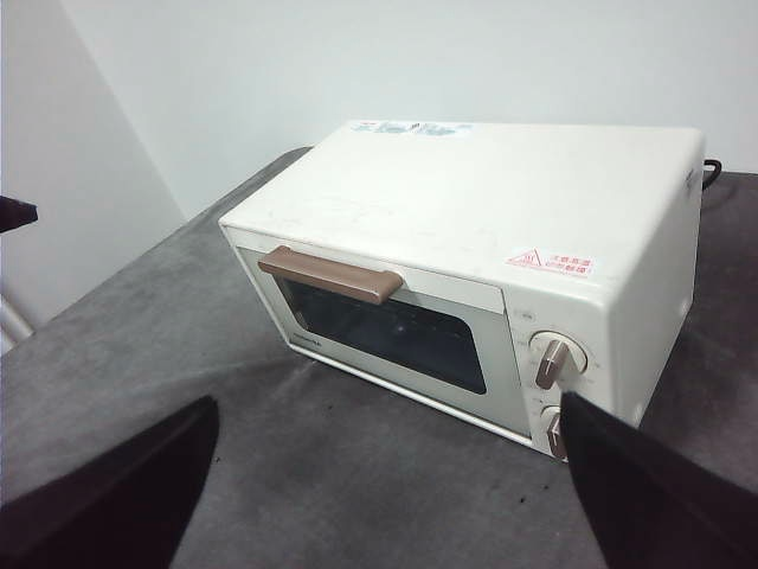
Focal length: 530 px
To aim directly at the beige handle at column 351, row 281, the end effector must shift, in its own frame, down.
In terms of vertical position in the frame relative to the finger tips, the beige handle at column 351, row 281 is further up.
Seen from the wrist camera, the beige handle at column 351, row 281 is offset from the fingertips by 28 millimeters to the left.
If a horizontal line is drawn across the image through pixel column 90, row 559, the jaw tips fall above it.
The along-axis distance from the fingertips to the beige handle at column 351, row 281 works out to 261 millimeters.
